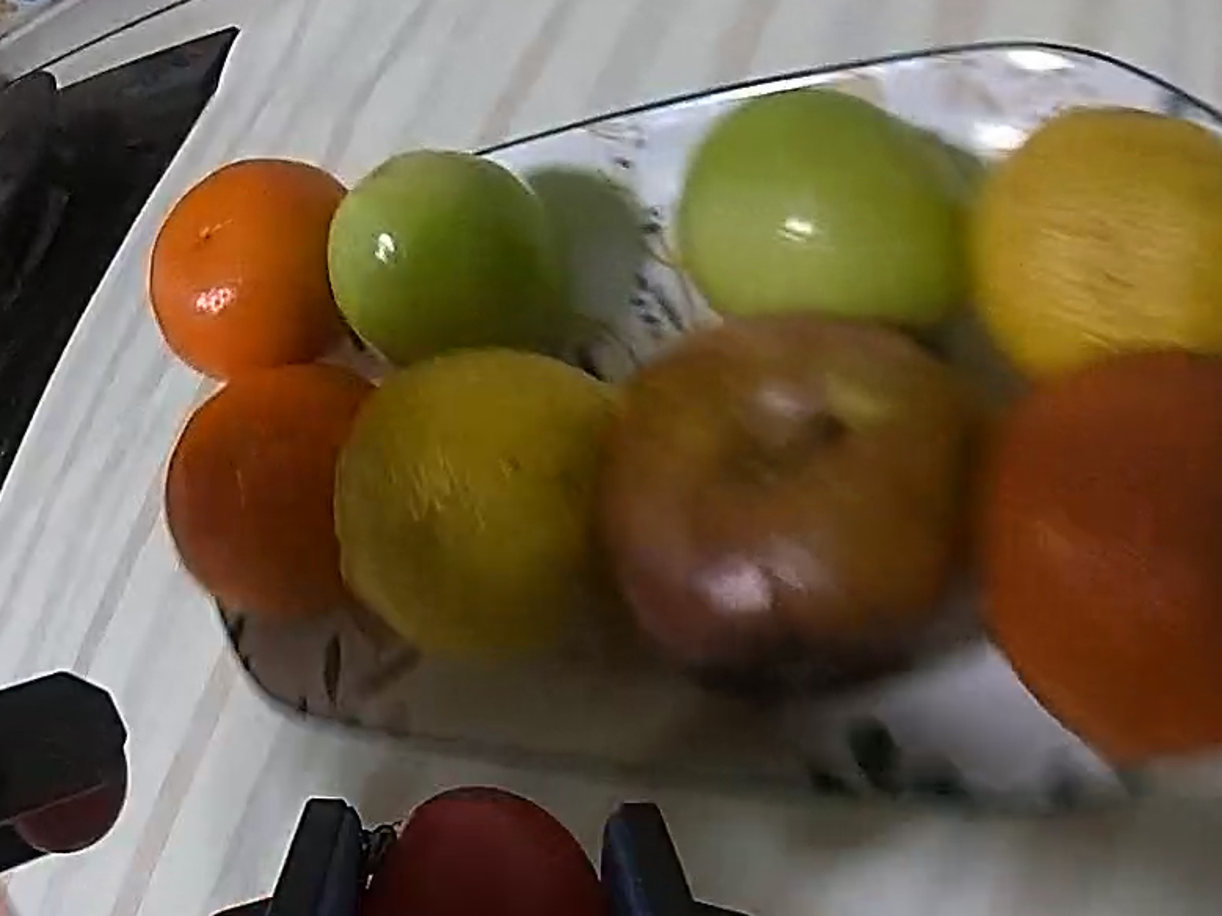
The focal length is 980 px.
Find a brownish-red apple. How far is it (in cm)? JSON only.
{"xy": [785, 523], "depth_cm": 13.0}
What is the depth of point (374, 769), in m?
0.244
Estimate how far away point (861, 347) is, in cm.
13.0
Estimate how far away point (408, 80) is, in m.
0.335
